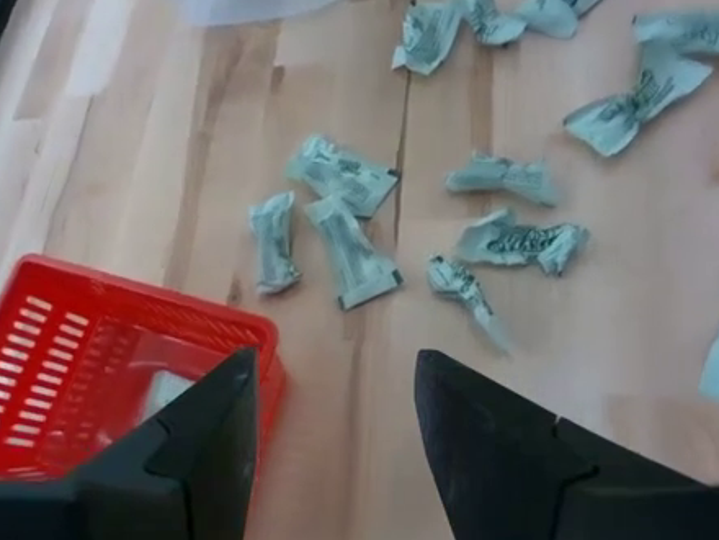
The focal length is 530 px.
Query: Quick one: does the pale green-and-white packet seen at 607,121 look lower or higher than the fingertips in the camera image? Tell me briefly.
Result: In the camera image, the pale green-and-white packet seen at 607,121 appears higher than the fingertips.
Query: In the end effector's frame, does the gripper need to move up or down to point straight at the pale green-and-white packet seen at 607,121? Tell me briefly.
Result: Move up.
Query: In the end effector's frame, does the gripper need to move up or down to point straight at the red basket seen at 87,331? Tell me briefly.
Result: It's down.
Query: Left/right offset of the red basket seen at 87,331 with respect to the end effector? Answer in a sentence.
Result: The side-to-side move that centers the gripper on the red basket seen at 87,331 is 12.5 cm to the left.
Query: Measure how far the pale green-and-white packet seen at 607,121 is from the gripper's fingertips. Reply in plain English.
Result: Straight-line range from the fingertips to the pale green-and-white packet seen at 607,121: 21.0 cm.
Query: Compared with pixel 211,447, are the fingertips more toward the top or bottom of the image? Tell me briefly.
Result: The fingertips are closer to the top edge than pixel 211,447.
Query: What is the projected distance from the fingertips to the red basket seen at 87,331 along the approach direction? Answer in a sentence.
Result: The approach depth from the fingertips to the red basket seen at 87,331 is about 17.2 cm.
